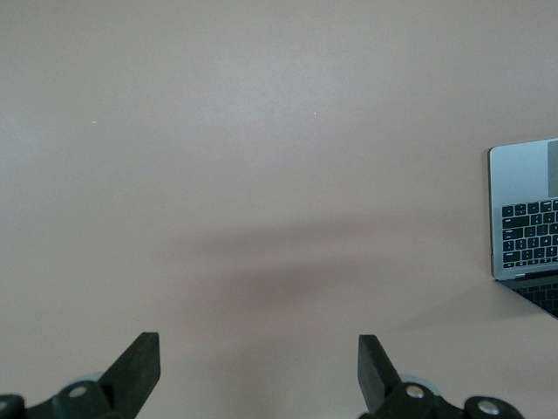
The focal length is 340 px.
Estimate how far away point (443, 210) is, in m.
0.519
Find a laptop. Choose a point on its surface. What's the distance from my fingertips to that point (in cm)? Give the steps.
Where the fingertips would meet: pixel (260, 341), depth ≈ 16.4 cm
Laptop: pixel (521, 169), depth ≈ 50.3 cm
Ahead = object depth - fingertip depth = 50.3 - 16.4 = 33.9 cm
Right of the fingertips ≈ 37.1 cm
Down from the fingertips ≈ -12.7 cm
Total distance = √(ahead² + right² + down²) = √(33.9² + 37.1² + (-12.7)²) = 51.8 cm
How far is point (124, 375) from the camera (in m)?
0.117
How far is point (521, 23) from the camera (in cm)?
47.1
